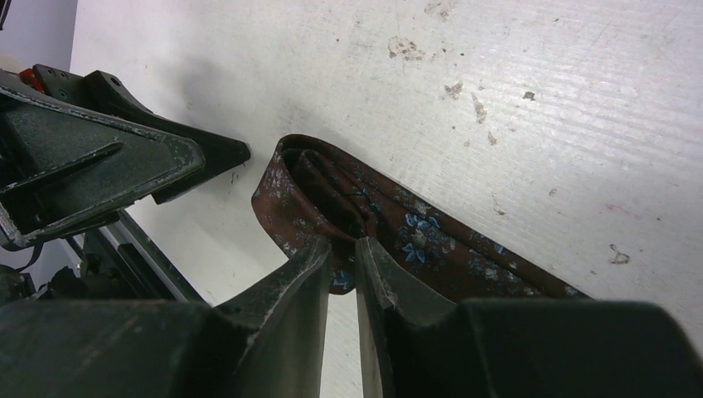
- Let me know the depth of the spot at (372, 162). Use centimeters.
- 19.5cm
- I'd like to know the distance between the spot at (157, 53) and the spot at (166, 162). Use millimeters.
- 220mm
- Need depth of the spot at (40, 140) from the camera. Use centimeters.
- 15.9cm
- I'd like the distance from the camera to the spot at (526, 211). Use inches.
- 5.9in
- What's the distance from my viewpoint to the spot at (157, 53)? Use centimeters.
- 32.7cm
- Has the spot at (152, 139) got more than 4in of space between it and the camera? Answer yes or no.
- yes
